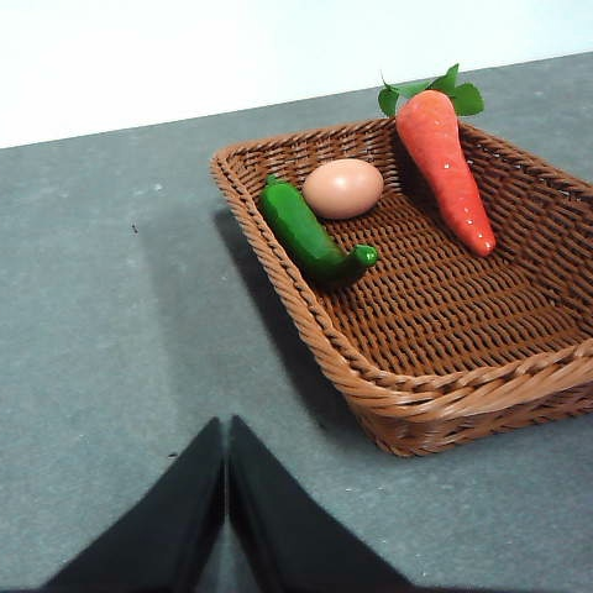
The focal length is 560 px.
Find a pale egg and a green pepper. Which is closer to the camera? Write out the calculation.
Pale egg: pixel (341, 188), depth ≈ 40.7 cm
Green pepper: pixel (310, 236), depth ≈ 36.0 cm
Depths: 36.0 < 40.7
Answer: green pepper
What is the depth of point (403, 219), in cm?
42.3
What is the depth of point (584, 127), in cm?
56.7
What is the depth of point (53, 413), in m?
0.31
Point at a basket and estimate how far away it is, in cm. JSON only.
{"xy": [465, 395], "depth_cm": 20.0}
